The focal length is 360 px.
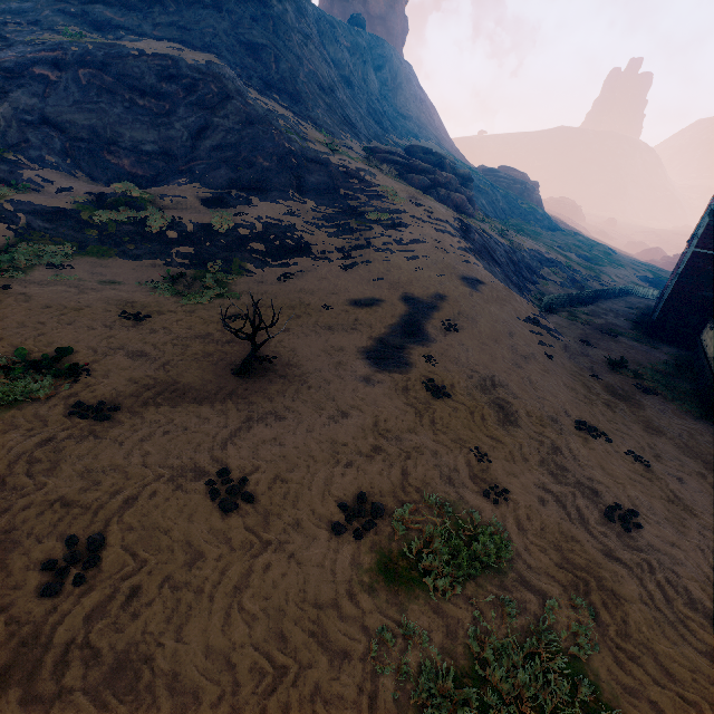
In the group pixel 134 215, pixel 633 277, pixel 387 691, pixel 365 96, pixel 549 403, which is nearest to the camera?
pixel 387 691

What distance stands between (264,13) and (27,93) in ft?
80.4

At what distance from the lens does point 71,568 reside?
3924 mm

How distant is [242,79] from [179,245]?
2057cm

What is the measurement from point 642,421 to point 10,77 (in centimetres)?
3257

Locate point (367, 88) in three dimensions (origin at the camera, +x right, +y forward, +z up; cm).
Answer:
(155, 5206, 3913)

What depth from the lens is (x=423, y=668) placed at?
11.8ft

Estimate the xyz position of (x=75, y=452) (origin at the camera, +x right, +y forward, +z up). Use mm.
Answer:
(-4278, 5422, -1449)

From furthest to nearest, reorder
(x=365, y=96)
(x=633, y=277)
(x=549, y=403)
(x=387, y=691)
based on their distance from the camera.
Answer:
1. (x=365, y=96)
2. (x=633, y=277)
3. (x=549, y=403)
4. (x=387, y=691)

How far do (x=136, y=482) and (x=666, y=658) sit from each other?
7.10m

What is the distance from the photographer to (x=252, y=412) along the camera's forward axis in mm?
7164

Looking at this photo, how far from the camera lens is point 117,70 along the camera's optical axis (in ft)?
67.7

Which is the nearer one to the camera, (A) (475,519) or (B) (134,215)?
(A) (475,519)

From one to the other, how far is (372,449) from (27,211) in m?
17.4

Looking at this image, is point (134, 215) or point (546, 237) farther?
point (546, 237)

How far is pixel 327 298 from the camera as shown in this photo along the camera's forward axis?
13.8 m

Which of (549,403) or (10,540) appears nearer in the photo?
(10,540)

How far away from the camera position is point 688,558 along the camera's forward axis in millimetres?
5762

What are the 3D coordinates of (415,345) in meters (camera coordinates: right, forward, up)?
(1.87, 11.38, 0.37)

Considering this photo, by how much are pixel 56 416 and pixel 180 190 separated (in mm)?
16766

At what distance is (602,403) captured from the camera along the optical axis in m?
10.9

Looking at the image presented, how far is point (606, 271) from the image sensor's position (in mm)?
44188

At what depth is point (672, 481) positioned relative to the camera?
7.75 m
